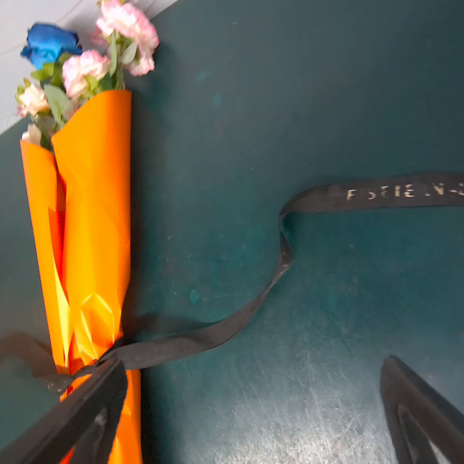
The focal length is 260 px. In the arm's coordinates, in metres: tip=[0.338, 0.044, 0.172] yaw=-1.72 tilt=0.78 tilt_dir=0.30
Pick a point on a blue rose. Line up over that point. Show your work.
Blue rose: pixel (50, 41)
Going straight down, the gripper lands at: (311, 321)
Gap right in the image ≈ -0.300 m
Gap up in the image ≈ 0.323 m
Image right, in the arm's axes = (cos(yaw), sin(yaw)) = (cos(-1.72), sin(-1.72)) = (-0.149, -0.989)
Image up, in the arm's axes = (-sin(yaw), cos(yaw)) = (0.989, -0.149)
Move = gap right * image right + gap up * image up = -0.300 * (-0.149, -0.989) + 0.323 * (0.989, -0.149) = (0.364, 0.249) m
New position = tip + move = (0.338, 0.044) + (0.364, 0.249) = (0.702, 0.293) m
Length of the move = sqrt(0.364^2 + 0.249^2) = 0.441 m
Lined up before moving (within 0.02 m)? 0.441 >= 0.02, so no
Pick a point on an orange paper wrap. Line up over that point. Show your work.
Orange paper wrap: pixel (79, 200)
Going straight down, the gripper lands at: (311, 321)
Gap right in the image ≈ -0.237 m
Gap up in the image ≈ 0.119 m
Image right, in the arm's axes = (cos(yaw), sin(yaw)) = (cos(-1.72), sin(-1.72)) = (-0.149, -0.989)
Image up, in the arm's axes = (-sin(yaw), cos(yaw)) = (0.989, -0.149)
Move = gap right * image right + gap up * image up = -0.237 * (-0.149, -0.989) + 0.119 * (0.989, -0.149) = (0.153, 0.217) m
New position = tip + move = (0.338, 0.044) + (0.153, 0.217) = (0.491, 0.261) m
Length of the move = sqrt(0.153^2 + 0.217^2) = 0.266 m
Lined up before moving (within 0.02 m)? 0.266 >= 0.02, so no
